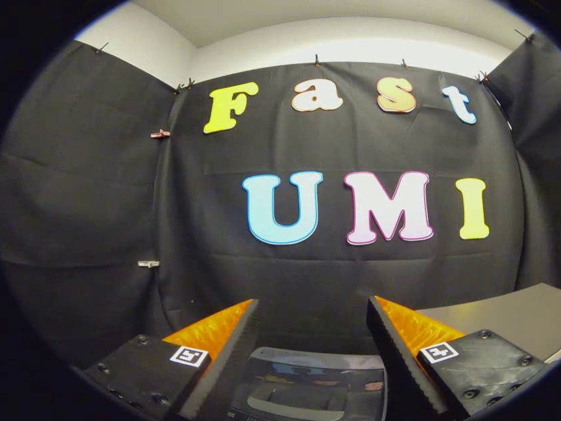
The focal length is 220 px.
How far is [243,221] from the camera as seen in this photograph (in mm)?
852

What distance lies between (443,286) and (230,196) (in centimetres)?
94.0

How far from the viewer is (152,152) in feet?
3.475

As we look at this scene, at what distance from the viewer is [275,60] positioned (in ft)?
3.445

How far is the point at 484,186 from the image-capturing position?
634mm

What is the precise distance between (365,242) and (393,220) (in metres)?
0.137

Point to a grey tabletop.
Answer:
(524,322)

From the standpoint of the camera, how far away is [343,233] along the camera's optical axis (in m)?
0.747

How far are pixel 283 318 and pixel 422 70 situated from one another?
1.591 metres

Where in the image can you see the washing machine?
(309, 393)

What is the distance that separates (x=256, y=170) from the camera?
0.880 metres

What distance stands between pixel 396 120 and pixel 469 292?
90.2 centimetres

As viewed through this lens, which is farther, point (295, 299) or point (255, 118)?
point (255, 118)

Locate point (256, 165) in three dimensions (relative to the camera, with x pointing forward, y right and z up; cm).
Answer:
(88.4, -10.0, 20.8)

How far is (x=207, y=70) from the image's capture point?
1199mm

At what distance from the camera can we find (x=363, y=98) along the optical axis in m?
0.836

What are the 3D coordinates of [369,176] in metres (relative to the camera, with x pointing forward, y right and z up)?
(0.759, 0.324, 0.147)

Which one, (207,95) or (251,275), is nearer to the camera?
(251,275)

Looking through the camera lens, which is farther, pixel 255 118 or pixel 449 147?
pixel 255 118
